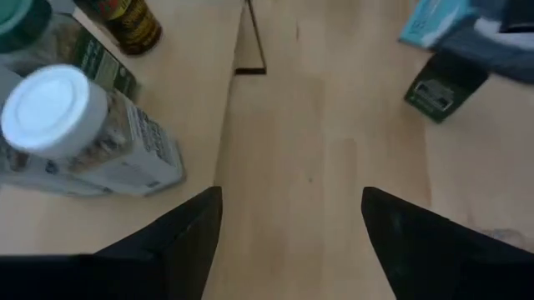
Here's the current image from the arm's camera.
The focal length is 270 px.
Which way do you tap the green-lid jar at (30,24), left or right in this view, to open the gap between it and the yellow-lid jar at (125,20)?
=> Left
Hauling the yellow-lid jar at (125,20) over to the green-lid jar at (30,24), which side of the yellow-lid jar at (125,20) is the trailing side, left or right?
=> Right
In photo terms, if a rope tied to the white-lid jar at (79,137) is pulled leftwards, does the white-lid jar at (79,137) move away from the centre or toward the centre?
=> Away from the centre
